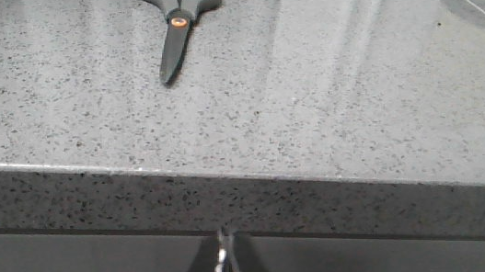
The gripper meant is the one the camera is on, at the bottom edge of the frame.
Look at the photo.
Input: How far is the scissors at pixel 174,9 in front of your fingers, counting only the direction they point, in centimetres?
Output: 26.3cm
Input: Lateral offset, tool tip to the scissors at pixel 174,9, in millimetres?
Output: 38mm left
